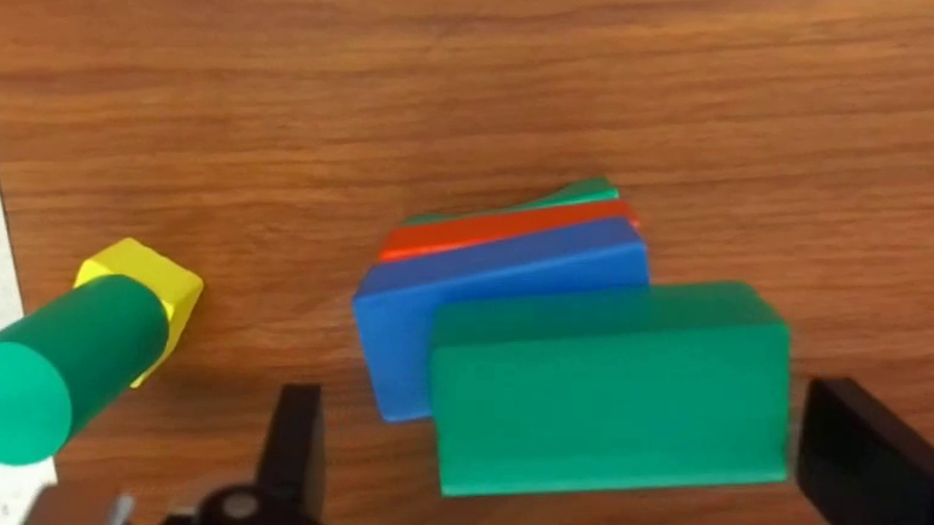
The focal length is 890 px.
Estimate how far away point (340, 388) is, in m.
0.305
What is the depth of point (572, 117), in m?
0.269
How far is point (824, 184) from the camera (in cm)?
26.6
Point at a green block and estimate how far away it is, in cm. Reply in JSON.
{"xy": [607, 389], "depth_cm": 15.9}
